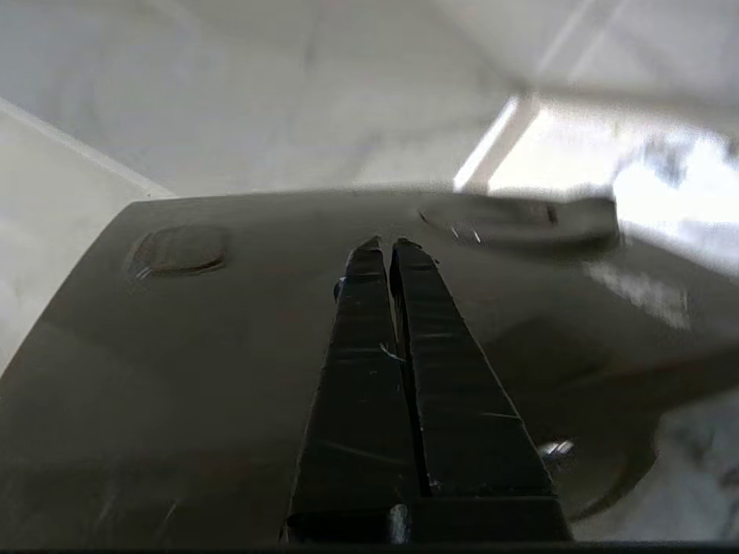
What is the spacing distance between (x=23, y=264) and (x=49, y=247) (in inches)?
2.92

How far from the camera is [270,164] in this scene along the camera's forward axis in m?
0.716

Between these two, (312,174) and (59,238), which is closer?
(312,174)

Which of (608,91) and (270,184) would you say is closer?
(608,91)

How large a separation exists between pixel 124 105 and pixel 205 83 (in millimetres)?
107

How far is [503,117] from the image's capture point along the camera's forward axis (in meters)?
0.775

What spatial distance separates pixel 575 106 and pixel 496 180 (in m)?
0.155

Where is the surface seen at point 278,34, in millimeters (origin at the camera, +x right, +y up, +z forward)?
(-119, 316, 652)

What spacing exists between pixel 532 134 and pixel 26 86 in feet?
2.224

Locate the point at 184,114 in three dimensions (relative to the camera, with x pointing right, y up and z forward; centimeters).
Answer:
(-24.6, 21.5, 66.0)

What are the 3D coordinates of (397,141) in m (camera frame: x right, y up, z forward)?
(0.039, 0.201, 0.750)

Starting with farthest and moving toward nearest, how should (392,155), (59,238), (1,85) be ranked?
(59,238) > (392,155) > (1,85)

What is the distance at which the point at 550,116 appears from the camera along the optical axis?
73.5cm

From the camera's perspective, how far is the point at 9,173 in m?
1.075

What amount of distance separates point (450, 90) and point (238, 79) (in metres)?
0.302

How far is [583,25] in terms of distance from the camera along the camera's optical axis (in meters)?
0.505

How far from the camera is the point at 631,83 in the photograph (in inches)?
21.79

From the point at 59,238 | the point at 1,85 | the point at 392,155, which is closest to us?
the point at 1,85

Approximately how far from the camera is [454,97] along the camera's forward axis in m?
0.746

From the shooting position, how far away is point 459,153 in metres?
0.784

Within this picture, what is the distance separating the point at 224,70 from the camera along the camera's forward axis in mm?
652

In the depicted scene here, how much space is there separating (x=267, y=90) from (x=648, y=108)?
462mm
